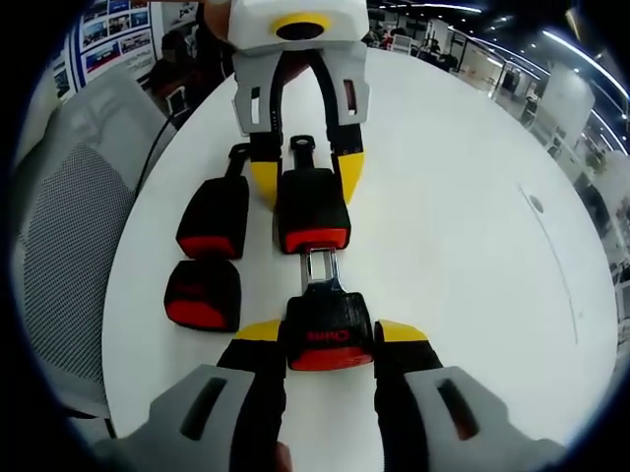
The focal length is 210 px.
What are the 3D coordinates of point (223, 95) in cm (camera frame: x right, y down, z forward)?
(-21.9, -31.3, 35.6)

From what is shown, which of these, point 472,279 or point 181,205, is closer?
point 472,279

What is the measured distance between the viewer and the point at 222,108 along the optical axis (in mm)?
312

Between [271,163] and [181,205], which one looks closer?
[271,163]

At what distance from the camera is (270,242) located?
16.2cm

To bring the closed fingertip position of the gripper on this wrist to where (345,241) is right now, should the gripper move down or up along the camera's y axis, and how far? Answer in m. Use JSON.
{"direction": "up", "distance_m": 0.057}

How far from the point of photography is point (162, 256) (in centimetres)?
14.7

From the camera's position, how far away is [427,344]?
0.244 ft

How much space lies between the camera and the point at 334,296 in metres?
0.125

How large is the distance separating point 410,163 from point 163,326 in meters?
0.308

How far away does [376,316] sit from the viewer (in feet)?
0.439

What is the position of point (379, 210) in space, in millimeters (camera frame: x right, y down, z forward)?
(53, -22, 187)

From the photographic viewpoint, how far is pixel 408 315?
0.135 meters

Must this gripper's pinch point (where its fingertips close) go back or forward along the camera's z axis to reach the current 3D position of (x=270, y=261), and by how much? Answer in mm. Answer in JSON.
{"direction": "forward", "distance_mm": 27}

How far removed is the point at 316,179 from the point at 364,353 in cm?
12.8

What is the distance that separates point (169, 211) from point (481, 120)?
66.7 centimetres

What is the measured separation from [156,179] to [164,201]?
0.189 feet

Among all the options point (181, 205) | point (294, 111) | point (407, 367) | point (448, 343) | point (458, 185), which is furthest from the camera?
point (294, 111)

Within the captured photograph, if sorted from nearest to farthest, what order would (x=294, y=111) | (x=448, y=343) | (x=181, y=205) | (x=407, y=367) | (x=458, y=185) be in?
(x=407, y=367)
(x=448, y=343)
(x=181, y=205)
(x=458, y=185)
(x=294, y=111)

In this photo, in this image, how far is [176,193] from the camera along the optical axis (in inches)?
7.45

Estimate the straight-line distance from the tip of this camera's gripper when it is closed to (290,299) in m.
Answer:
0.031

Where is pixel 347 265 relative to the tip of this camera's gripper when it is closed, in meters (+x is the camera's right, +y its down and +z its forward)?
(0.016, -0.039, 0.030)

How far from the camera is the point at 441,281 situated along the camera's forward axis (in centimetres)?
15.0

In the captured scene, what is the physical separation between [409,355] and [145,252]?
221 millimetres

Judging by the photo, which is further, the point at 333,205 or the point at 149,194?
the point at 149,194

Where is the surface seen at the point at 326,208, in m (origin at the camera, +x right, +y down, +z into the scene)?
(0.003, -0.018, 0.145)

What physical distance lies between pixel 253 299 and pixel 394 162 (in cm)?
21.3
